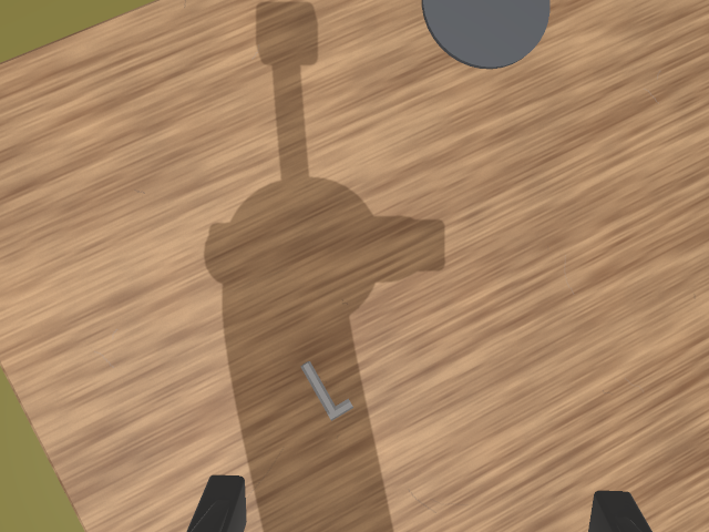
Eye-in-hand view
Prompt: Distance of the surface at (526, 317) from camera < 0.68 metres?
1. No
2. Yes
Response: 2

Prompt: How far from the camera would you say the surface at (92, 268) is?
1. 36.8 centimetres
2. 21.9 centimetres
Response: 1

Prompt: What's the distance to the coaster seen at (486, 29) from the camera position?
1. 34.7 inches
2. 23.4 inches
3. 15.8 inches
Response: 3

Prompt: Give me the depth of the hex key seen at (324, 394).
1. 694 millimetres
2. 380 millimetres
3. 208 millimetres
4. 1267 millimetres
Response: 2

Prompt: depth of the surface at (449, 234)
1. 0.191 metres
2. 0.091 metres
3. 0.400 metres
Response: 3

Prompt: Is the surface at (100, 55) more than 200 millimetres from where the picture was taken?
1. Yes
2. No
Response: 1

